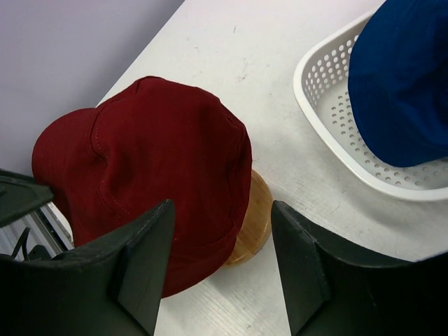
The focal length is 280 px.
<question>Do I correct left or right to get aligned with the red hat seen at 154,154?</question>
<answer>left</answer>
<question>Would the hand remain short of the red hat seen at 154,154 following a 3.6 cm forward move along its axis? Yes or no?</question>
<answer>yes</answer>
